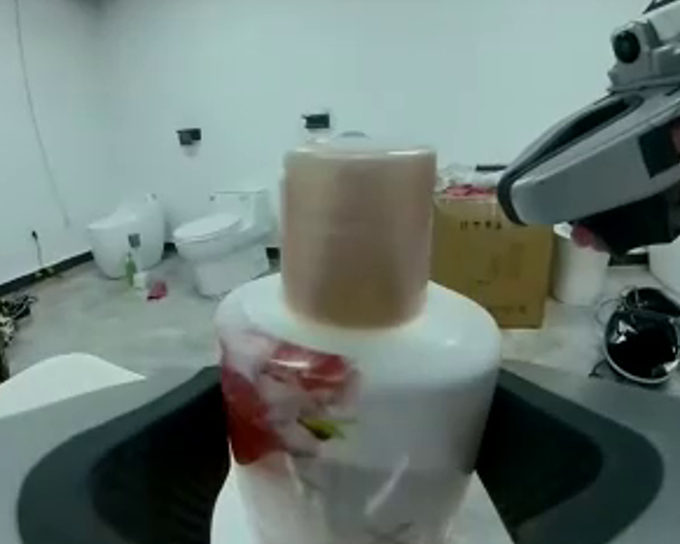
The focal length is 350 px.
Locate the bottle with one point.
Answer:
(354, 451)

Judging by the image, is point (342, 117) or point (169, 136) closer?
point (342, 117)

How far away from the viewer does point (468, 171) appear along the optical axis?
197.6 centimetres

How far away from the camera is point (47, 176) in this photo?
2.330 metres

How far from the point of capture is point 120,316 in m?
1.964

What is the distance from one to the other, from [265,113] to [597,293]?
2.424 meters

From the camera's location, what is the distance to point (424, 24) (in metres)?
1.852

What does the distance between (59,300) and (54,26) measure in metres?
2.260

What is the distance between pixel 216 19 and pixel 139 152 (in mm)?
1371

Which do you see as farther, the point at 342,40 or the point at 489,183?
the point at 342,40

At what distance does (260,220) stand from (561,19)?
240.0cm

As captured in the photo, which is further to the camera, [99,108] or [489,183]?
[99,108]

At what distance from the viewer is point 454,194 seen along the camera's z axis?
61.72 inches

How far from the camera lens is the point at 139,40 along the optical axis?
236.6 centimetres

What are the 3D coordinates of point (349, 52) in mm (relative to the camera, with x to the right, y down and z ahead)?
(65, -1447, 2037)

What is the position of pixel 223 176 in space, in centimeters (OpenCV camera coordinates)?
(-93.2, -74.0, 263.4)

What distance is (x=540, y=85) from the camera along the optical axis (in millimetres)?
1826

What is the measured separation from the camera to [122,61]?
2.481 metres
